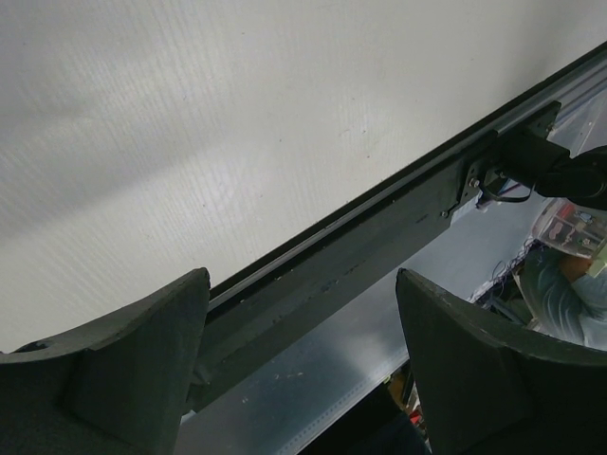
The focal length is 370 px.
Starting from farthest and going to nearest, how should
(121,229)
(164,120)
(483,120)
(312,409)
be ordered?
(312,409) > (483,120) > (121,229) > (164,120)

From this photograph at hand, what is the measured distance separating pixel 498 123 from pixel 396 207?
0.558 feet

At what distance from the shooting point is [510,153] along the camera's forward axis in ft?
1.545

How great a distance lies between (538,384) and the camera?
0.059m

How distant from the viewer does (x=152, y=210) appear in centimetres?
22.7

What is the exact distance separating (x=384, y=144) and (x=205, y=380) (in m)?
0.285

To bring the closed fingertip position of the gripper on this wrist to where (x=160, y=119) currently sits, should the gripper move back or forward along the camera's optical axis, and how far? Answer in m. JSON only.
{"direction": "forward", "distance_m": 0.049}

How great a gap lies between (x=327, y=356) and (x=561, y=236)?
0.628m

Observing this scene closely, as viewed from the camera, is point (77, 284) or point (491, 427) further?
point (77, 284)

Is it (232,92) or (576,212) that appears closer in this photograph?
(232,92)

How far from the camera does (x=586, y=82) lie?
1.789ft

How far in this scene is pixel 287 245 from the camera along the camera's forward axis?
333mm

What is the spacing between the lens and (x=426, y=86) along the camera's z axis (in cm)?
32.1

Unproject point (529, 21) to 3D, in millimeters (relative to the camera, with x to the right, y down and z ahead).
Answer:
(219, -208, 361)

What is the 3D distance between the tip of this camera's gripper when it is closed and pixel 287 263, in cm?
20.2

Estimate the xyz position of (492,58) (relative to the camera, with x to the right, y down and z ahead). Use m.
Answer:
(0.182, -0.171, 0.359)

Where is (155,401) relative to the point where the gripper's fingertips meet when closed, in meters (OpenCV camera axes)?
(-0.038, 0.027, -0.053)

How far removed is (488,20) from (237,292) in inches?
12.73

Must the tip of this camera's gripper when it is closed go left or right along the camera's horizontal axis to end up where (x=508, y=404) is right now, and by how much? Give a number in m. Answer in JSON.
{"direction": "right", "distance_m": 0.039}

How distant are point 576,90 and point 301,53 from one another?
0.512 meters

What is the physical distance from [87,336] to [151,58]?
0.482 ft

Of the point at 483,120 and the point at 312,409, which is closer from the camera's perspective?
the point at 483,120

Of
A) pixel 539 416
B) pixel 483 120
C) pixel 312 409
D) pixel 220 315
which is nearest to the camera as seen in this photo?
pixel 539 416

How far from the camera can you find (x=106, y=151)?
0.190m

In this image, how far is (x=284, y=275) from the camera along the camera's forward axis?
0.352 metres

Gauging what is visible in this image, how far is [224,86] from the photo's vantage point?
0.209 metres

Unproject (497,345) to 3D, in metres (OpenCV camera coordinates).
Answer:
(0.038, 0.022, 0.074)
